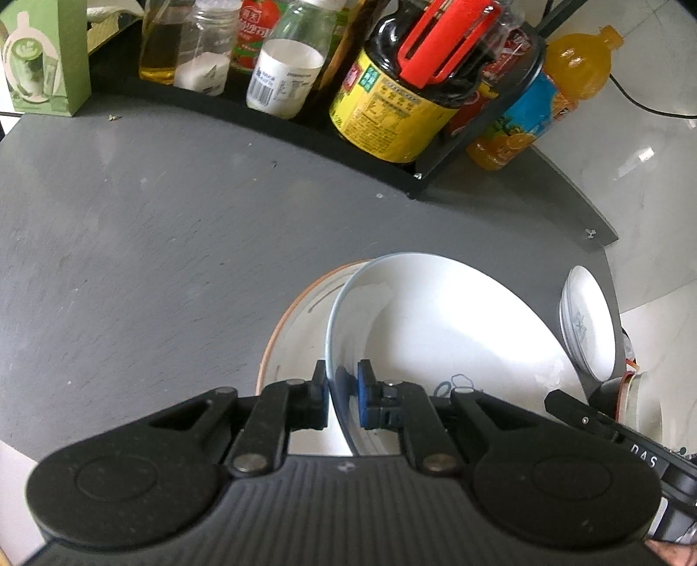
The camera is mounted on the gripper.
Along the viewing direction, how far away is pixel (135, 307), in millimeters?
171 mm or so.
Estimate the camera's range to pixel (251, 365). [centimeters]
About 19.2 cm from the camera.
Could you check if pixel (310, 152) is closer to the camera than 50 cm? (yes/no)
Yes.
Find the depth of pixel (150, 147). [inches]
That's 8.1 in.
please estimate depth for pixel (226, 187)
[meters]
I'd estimate 0.225 m.
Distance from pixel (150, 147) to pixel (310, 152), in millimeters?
About 140 mm, straight-line.
